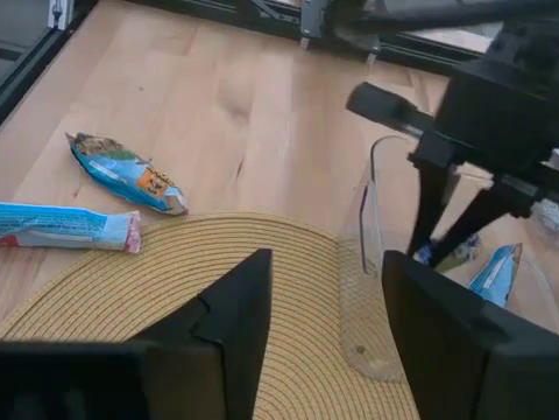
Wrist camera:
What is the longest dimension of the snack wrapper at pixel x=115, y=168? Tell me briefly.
130 millimetres or so.
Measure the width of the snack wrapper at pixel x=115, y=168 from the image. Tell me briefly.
About 38 millimetres, judging by the image.
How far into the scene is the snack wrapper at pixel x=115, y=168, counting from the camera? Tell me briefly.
Depth: 332 millimetres.
